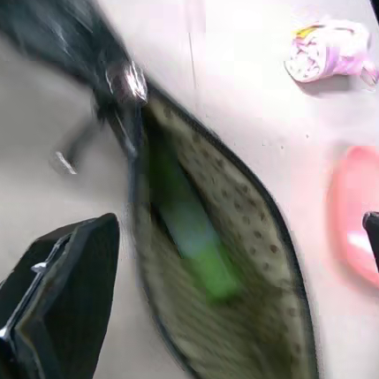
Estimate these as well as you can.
Q: Which one is more in the foreground, the light green highlighter seen at (193, 232) or the point at (326, 74)? Format: JSON
A: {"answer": "light green highlighter seen at (193, 232)"}
Q: Could you estimate how far the point at (77, 376) is from the camera, in inches? A rough figure will do. Format: JSON
A: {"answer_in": 3}
Q: The point at (78, 297) is how far from the camera, in inches? A rough figure will do. Format: JSON
A: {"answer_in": 3}
Q: The point at (71, 235) and the point at (290, 62): which one is nearer to the camera? Format: JSON
A: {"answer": "point at (71, 235)"}
Q: what is distance of the point at (96, 223) to the camera
I need it in inches. A rough figure will do. Format: JSON
A: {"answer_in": 3}
Q: What is the direct line distance between the light green highlighter seen at (193, 232) and the point at (326, 74), in inches? A rough figure will do. Format: JSON
A: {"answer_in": 10}
